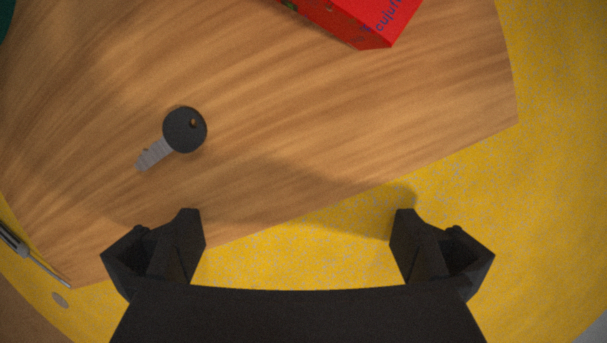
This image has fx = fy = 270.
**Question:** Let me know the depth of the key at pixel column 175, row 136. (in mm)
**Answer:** 101mm

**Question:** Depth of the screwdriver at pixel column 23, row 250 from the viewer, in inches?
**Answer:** 5.0in

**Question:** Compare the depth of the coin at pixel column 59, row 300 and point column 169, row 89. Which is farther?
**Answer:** the coin at pixel column 59, row 300

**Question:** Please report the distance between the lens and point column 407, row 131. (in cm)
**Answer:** 10.7cm

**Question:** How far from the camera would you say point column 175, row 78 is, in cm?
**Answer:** 9.5cm

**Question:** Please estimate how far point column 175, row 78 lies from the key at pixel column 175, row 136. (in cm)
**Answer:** 2.4cm

